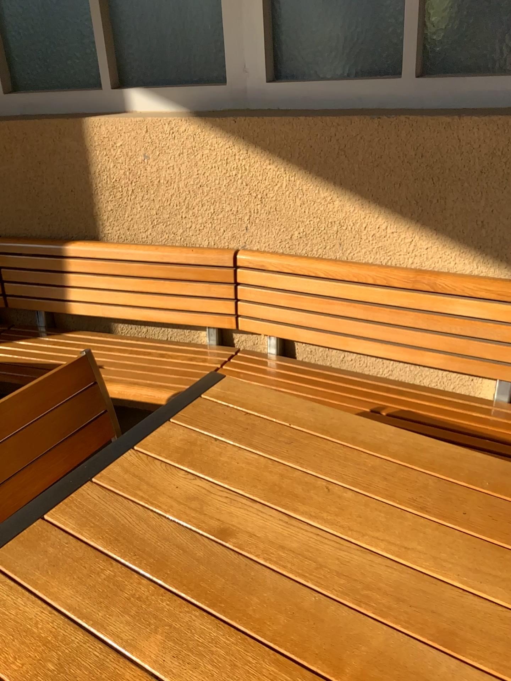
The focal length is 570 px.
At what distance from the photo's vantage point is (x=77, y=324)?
247 centimetres

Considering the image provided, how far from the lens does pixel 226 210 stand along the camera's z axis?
2.08 m

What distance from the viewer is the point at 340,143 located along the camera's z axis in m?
1.80

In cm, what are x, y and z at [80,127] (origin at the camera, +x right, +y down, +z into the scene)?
(-67, -80, 215)

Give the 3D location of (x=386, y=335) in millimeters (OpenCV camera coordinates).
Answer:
(431, -11, 1897)

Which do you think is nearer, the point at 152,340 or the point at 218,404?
the point at 218,404

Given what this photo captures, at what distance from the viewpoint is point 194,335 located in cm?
234

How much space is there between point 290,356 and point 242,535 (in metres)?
1.31

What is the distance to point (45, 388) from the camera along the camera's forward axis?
4.09 ft

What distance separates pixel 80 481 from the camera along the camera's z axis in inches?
45.6

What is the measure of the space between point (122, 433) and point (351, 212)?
1.08 m

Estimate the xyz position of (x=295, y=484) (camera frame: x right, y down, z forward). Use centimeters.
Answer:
(7, 27, 106)

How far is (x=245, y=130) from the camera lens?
1913 mm

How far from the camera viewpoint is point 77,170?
7.31 feet

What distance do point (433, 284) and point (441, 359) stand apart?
249mm

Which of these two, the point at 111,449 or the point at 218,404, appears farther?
the point at 218,404

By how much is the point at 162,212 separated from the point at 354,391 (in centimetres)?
100

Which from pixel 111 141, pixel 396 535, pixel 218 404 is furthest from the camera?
pixel 111 141

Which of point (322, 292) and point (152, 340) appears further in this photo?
point (152, 340)

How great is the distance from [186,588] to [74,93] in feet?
6.72

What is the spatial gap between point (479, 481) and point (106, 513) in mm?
676

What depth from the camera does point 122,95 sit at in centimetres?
219

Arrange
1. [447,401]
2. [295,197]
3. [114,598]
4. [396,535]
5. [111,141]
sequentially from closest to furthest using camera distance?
[114,598]
[396,535]
[447,401]
[295,197]
[111,141]
